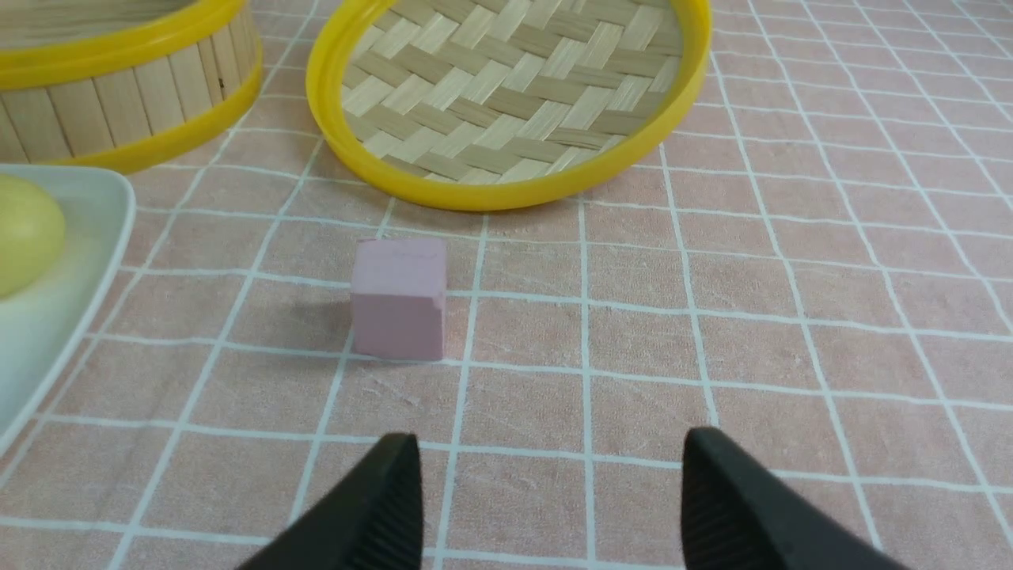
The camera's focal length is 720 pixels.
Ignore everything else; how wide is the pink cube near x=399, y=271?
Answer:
I'd estimate 3.4 centimeters.
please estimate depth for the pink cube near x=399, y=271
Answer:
Estimated at 27.2 centimeters.
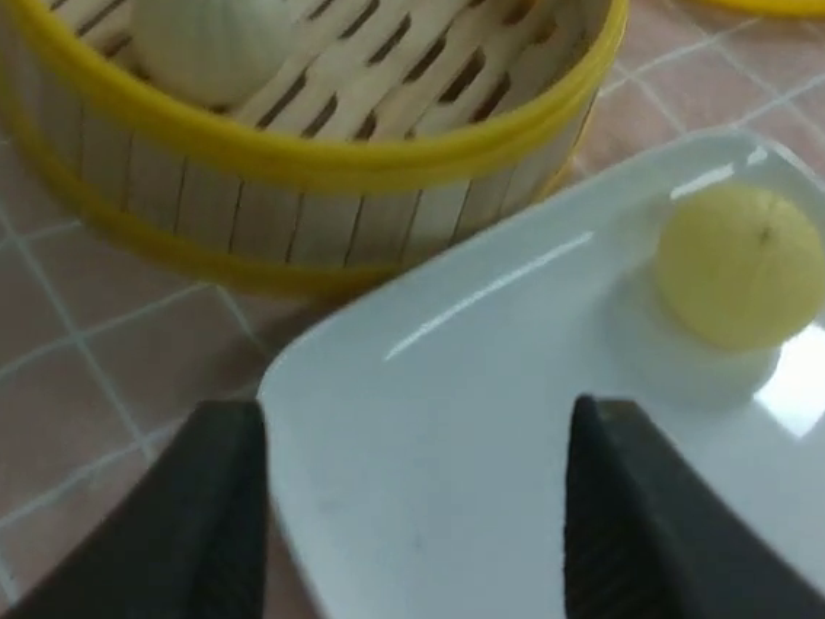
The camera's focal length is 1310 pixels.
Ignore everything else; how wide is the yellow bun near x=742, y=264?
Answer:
I'd estimate 5.3 centimeters.
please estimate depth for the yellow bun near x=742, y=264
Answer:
Estimated at 40.4 centimeters.
